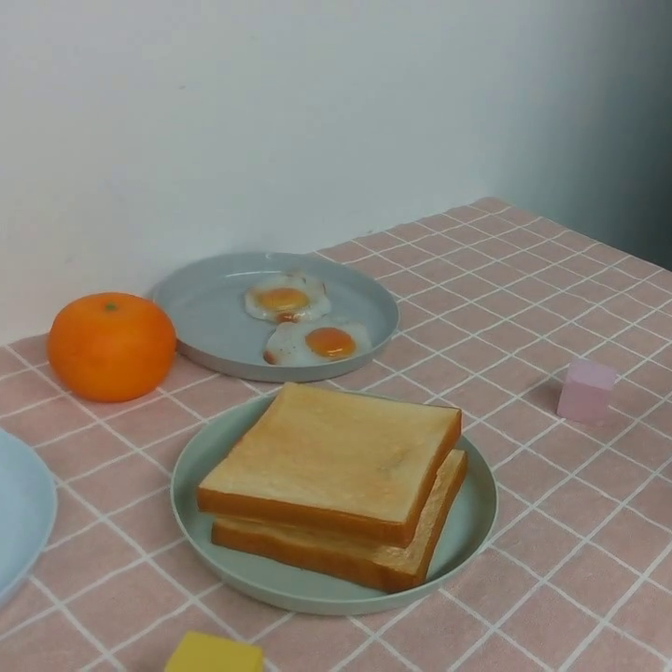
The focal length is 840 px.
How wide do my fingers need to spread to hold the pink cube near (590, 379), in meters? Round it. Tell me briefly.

For the pink cube near (590, 379), the width is 0.04 meters.

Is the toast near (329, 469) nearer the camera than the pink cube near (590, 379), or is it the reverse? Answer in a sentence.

For the toast near (329, 469) versus the pink cube near (590, 379), closer to the camera is the toast.

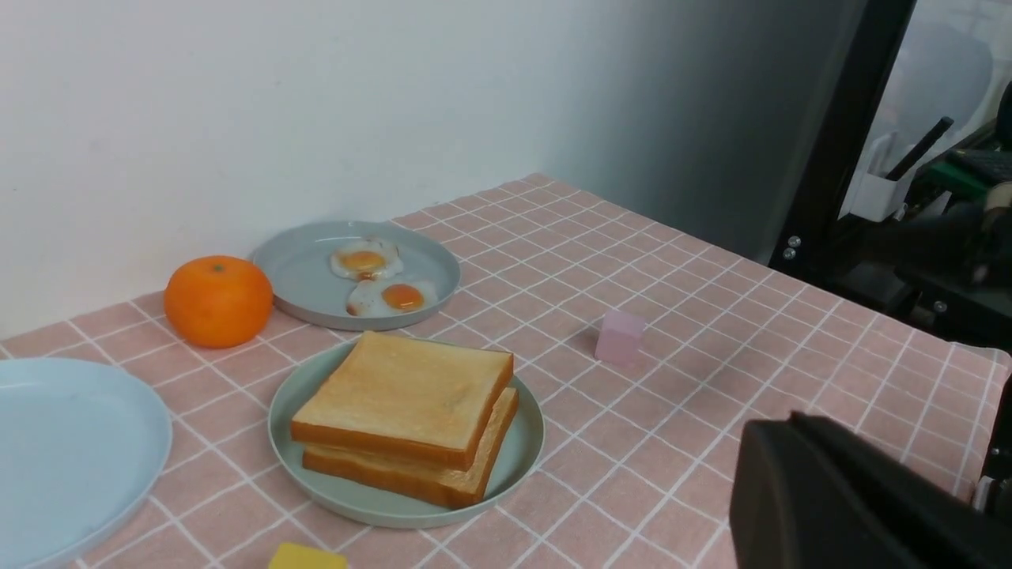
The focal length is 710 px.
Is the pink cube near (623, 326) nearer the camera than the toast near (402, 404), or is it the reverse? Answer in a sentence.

For the pink cube near (623, 326) versus the toast near (402, 404), closer to the camera is the toast.

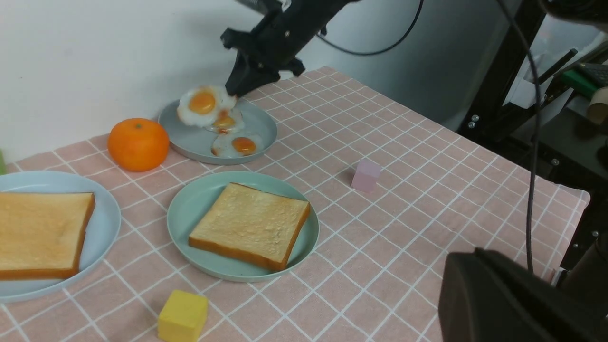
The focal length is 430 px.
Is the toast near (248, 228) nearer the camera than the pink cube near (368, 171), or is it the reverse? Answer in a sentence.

For the toast near (248, 228) versus the pink cube near (368, 171), closer to the camera is the toast.

